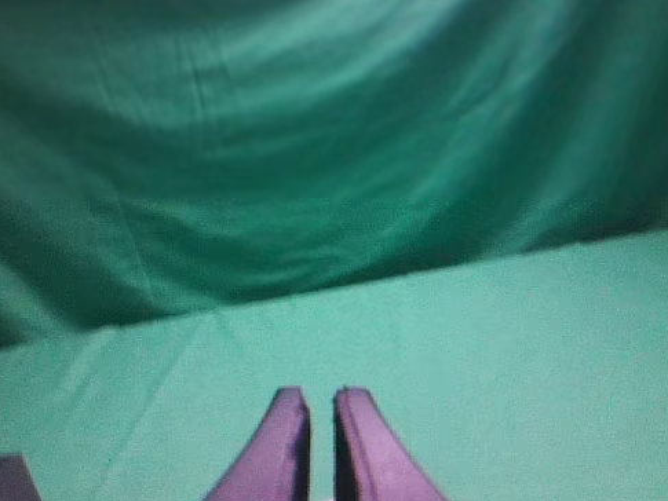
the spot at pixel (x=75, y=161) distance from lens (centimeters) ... 68.9
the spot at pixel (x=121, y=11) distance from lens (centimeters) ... 62.5
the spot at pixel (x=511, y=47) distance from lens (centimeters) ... 61.9
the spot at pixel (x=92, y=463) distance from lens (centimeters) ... 53.8
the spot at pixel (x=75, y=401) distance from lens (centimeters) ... 64.9
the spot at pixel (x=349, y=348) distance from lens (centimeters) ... 60.4
